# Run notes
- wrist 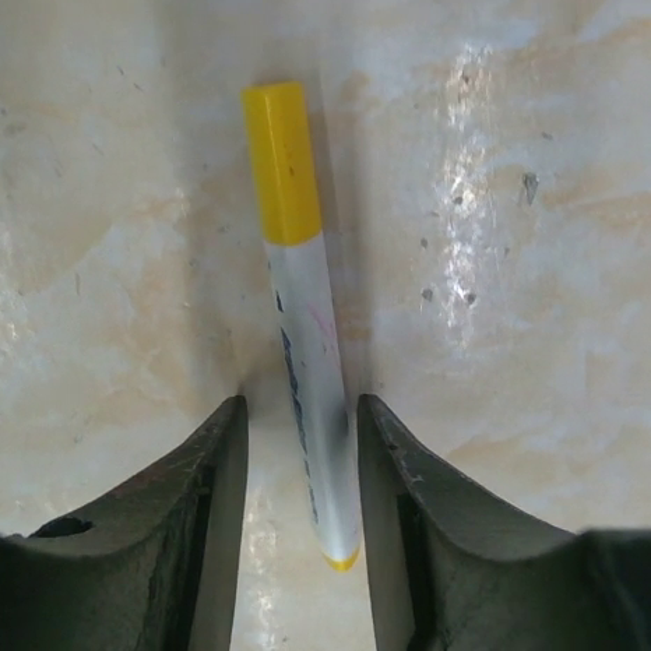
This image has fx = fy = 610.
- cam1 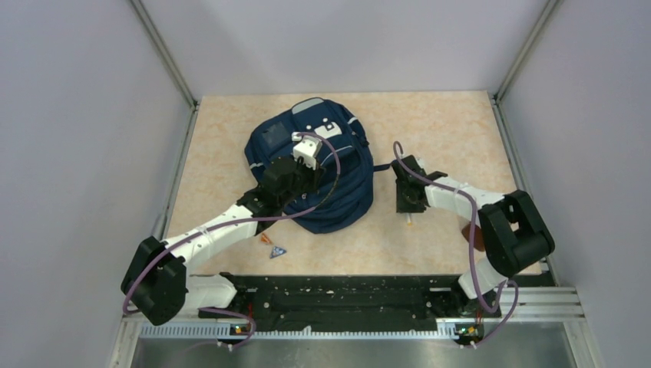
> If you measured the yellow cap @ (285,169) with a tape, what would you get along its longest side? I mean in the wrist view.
about 1.2 inches
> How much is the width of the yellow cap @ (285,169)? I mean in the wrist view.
about 0.5 inches
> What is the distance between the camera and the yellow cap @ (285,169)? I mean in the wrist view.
about 4.6 inches
